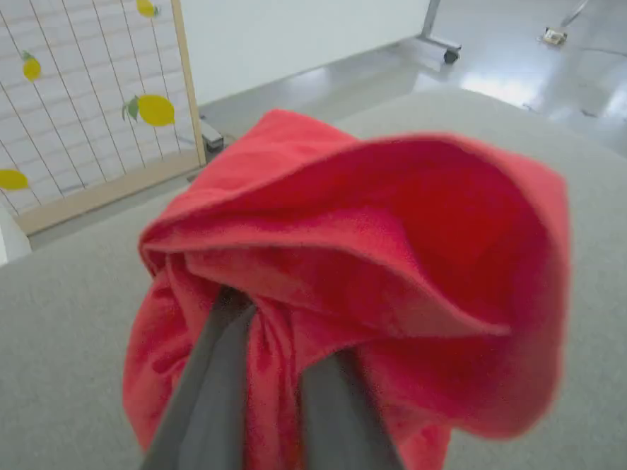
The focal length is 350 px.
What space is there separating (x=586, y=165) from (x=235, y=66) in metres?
0.90

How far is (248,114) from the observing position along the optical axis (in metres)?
1.15

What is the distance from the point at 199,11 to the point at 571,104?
1.30m

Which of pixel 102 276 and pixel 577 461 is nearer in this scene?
pixel 577 461

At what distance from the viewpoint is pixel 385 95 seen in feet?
4.29

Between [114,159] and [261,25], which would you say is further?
[261,25]

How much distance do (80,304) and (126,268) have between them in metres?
0.04

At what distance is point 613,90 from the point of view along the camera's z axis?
1.41 m

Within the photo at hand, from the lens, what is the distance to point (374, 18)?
1.28 meters

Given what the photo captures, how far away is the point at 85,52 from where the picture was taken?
0.58m

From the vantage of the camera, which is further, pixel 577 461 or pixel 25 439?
pixel 577 461

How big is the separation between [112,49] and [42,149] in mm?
250

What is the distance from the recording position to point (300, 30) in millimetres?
1090

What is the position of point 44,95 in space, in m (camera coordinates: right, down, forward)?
(-0.507, -0.267, 0.571)

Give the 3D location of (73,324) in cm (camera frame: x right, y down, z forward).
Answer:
(-18.1, 6.9, 23.8)

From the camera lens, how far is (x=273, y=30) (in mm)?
1020

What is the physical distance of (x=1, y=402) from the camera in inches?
7.70
